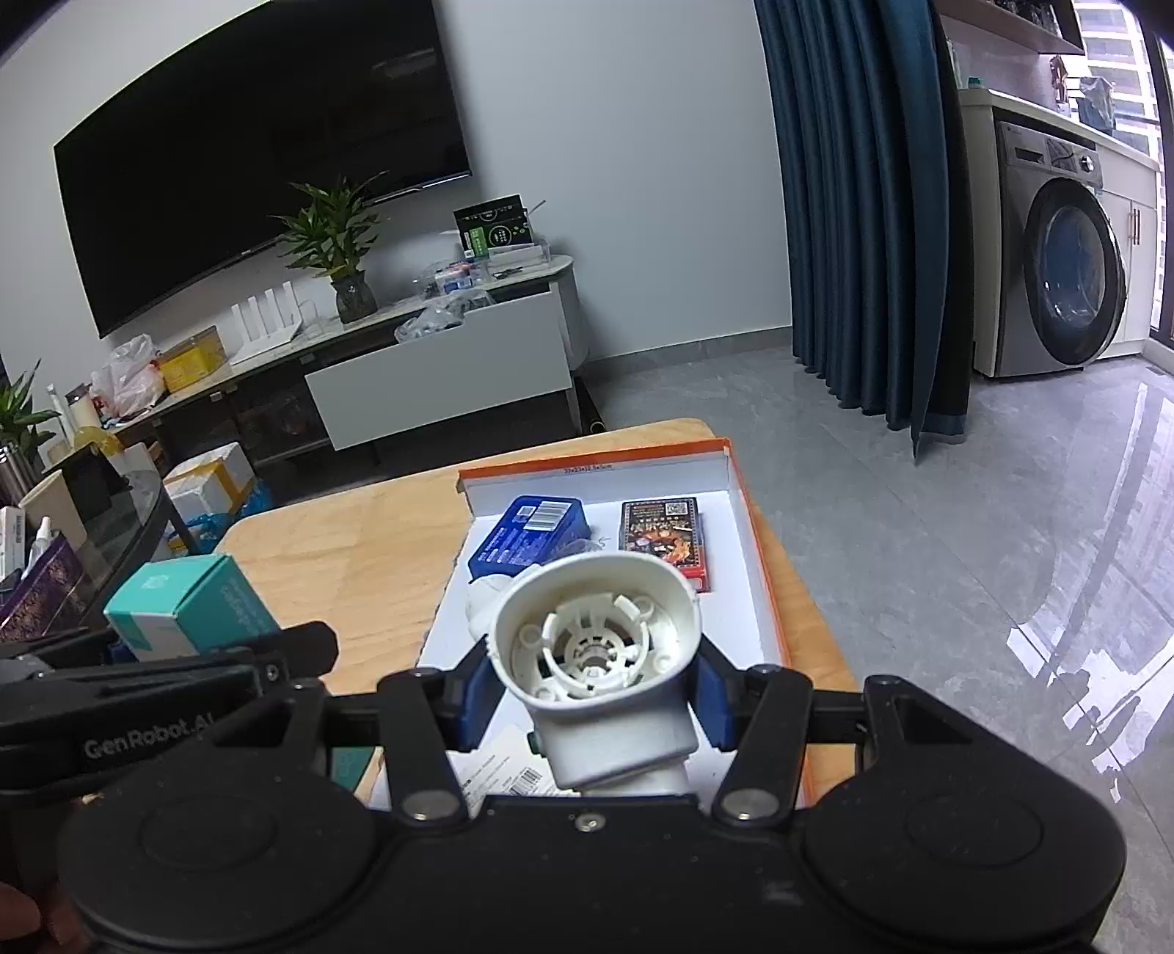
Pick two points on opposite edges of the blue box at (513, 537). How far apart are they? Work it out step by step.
Physical span: about 8.7 cm
Endpoints: (473, 554), (582, 509)
Span in the image = sqrt((582 - 473)^2 + (554 - 509)^2) = 118 px
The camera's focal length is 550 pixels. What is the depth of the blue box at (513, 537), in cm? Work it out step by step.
Distance = focal length * physical span / span in the image = 550 * 8.7 / 118 = 40.6 cm
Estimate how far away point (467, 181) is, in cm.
132.2
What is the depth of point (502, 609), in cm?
12.1
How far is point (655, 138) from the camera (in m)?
1.293
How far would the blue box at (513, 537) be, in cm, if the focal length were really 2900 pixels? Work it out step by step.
Distance = focal length * physical span / span in the image = 2900 * 8.7 / 118 = 213.8 cm
